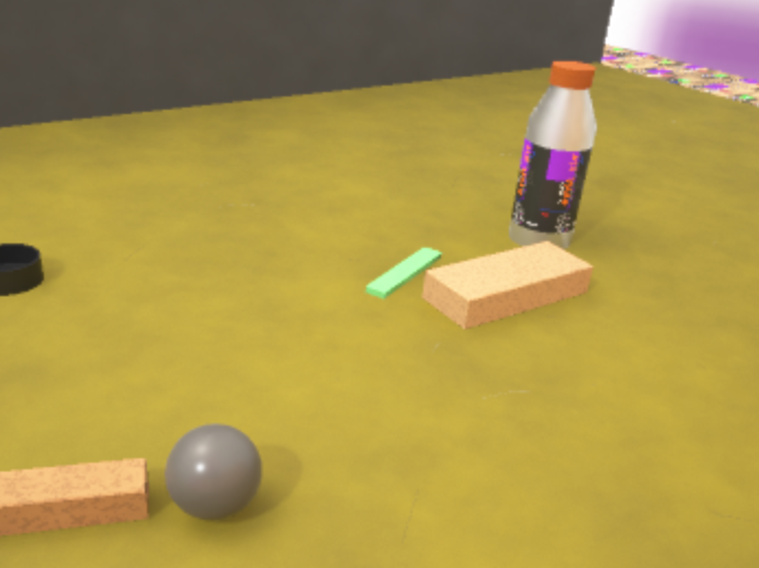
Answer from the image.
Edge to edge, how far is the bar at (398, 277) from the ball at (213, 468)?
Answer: 0.189m
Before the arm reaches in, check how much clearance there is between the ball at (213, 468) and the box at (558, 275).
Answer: 0.184m
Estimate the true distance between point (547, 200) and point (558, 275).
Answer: 0.087m
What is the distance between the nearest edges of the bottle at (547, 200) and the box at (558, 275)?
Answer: 0.030m
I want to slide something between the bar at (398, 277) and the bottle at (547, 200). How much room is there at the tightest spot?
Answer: 0.072m
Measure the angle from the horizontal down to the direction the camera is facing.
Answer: 28°
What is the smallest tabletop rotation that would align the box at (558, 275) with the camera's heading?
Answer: 54°
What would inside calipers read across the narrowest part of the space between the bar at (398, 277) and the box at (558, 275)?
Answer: 0.020m
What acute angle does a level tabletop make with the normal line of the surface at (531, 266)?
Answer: 90°
